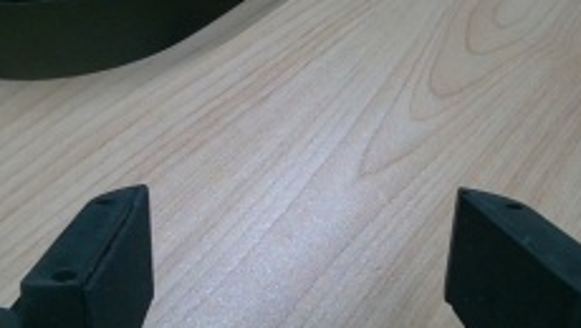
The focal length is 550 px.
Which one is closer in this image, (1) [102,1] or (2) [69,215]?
(2) [69,215]

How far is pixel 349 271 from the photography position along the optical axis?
14.2cm

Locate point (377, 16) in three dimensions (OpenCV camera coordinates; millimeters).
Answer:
(34, -59, 225)

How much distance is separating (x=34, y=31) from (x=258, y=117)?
0.272 ft

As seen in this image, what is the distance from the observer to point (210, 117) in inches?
7.22

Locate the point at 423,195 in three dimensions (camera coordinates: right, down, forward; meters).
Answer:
(0.038, 0.009, 0.160)

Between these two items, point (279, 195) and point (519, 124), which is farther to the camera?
point (519, 124)

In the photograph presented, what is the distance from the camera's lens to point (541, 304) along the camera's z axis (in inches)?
2.93

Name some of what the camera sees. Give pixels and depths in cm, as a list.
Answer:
- tray [92,21]: 18.7 cm

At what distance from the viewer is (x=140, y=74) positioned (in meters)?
0.20

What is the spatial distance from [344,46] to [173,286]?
11.7 centimetres

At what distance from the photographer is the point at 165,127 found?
0.18 metres

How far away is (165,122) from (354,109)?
63mm

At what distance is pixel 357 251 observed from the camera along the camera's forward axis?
0.15 meters

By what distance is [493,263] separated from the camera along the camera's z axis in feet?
0.28

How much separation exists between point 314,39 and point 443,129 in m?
0.07

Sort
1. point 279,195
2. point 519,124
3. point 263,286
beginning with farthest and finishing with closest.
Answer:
point 519,124 > point 279,195 > point 263,286

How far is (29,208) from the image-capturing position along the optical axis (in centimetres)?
15.5
